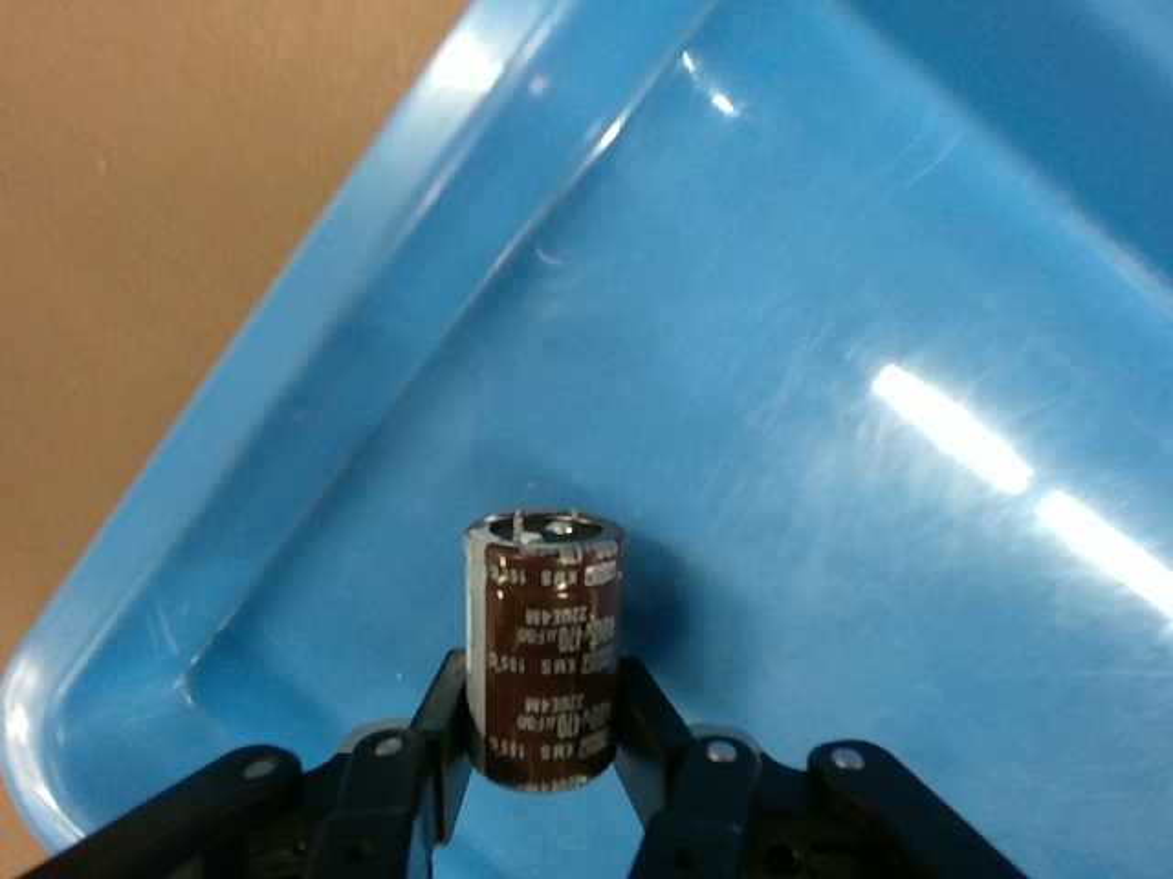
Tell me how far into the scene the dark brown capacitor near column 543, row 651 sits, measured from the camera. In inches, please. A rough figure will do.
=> Close to 5 inches.
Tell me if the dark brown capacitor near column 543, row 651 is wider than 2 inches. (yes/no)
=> no
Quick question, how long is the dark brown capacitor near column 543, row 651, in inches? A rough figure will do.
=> Around 2 inches long.
